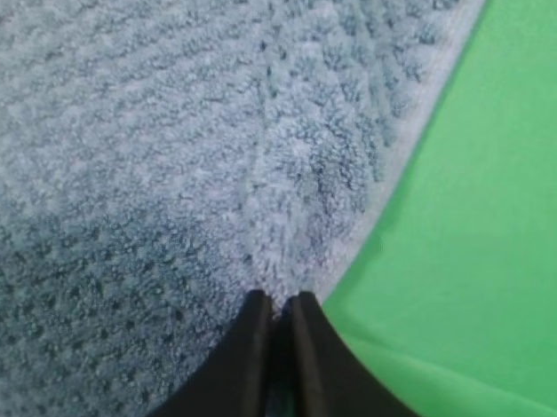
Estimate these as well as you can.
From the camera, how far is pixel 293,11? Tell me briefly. Along the camera's viewing axis, pixel 293,11 is 11.6 cm out.
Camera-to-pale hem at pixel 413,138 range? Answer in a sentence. The z-distance from the camera to the pale hem at pixel 413,138 is 11.6 cm.
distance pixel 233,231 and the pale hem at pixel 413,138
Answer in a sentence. The direct distance between pixel 233,231 and the pale hem at pixel 413,138 works out to 5.5 cm.
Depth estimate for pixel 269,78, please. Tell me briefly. The distance between the lens and pixel 269,78 is 12.1 cm.
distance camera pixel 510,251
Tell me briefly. The depth of pixel 510,251 is 11.9 cm.
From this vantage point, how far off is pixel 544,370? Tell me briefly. Pixel 544,370 has a depth from the camera of 12.4 cm.
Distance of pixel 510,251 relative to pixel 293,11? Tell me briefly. The distance from pixel 293,11 to pixel 510,251 is 8.6 cm.
